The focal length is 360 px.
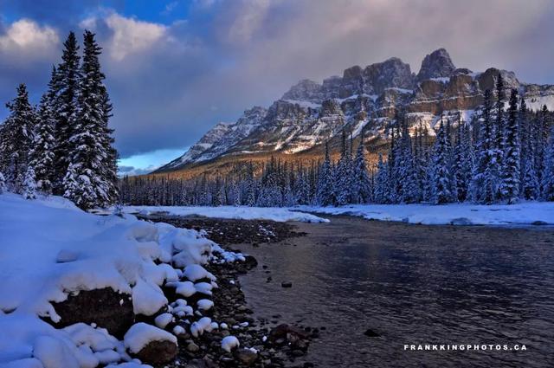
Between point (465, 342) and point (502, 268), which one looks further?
point (502, 268)

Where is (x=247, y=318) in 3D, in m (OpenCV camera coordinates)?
(-0.81, 3.63, 9.73)

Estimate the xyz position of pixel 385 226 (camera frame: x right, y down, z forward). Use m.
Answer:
(11.53, 4.50, 38.22)

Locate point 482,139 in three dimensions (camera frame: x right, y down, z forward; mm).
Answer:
(29164, -6263, 51062)

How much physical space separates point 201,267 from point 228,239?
50.7 feet

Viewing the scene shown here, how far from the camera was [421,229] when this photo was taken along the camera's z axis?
113 ft

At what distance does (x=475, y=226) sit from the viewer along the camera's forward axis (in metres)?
35.8

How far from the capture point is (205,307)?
970cm

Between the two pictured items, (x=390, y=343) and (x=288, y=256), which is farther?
(x=288, y=256)

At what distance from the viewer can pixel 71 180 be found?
92.6ft

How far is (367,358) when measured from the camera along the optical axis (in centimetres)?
750

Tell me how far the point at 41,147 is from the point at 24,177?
9.04 metres

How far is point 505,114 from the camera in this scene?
5012cm

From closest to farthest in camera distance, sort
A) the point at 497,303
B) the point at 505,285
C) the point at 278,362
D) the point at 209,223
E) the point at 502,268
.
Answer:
the point at 278,362, the point at 497,303, the point at 505,285, the point at 502,268, the point at 209,223

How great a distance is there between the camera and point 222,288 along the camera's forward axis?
39.7 ft

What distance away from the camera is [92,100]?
98.6 ft

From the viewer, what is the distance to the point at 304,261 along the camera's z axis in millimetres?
18391

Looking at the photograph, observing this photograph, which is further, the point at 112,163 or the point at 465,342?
the point at 112,163

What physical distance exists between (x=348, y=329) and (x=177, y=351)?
4.26m

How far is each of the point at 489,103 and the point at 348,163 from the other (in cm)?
2932

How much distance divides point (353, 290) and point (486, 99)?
49.9 meters

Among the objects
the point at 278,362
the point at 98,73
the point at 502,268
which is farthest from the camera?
the point at 98,73

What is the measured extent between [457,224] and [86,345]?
38703 millimetres
